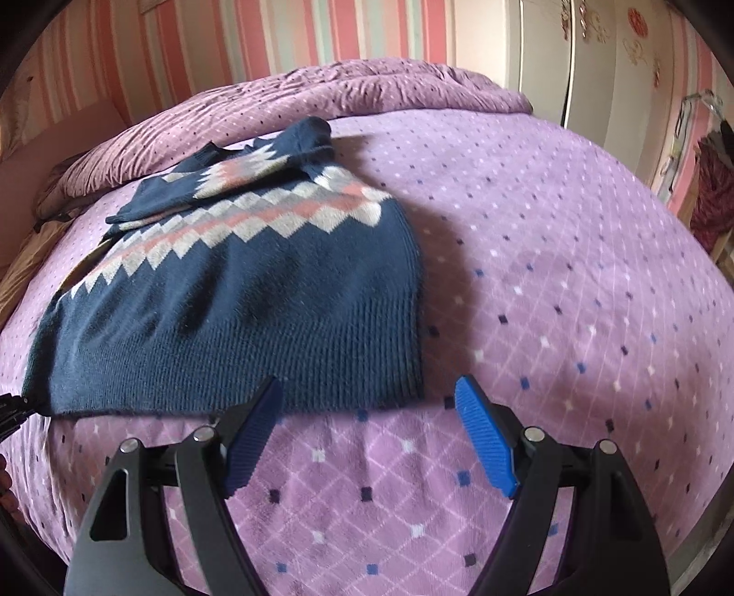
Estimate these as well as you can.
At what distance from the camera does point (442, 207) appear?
0.310 m.
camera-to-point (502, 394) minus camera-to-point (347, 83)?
-0.494 m.
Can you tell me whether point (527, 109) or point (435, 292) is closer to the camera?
Point (435, 292).
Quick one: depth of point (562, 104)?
0.885 m.
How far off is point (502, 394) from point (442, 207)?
0.231 m.
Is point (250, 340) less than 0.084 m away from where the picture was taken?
No.
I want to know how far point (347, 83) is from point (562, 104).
1.103 m.
